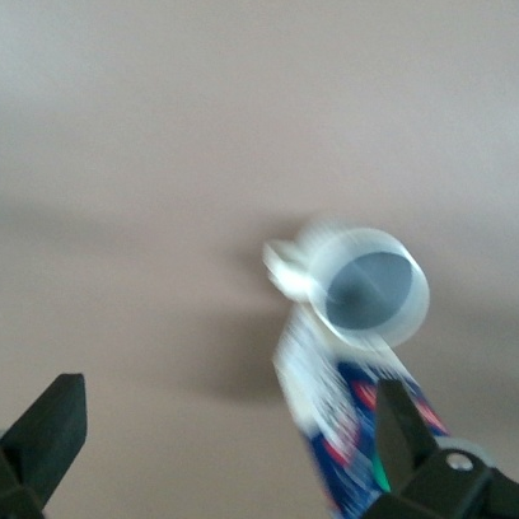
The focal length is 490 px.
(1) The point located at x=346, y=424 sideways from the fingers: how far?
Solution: Close to 6.7 cm right.
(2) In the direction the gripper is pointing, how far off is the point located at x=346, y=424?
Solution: 16.2 cm more.
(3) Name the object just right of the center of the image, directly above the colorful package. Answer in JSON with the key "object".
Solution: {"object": "white cup"}
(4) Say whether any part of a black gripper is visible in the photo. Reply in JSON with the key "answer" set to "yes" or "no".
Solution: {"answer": "yes"}
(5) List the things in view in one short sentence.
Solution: A white cup, a blue, white and red package, and two black gripper fingers are in view against a plain pale surface.
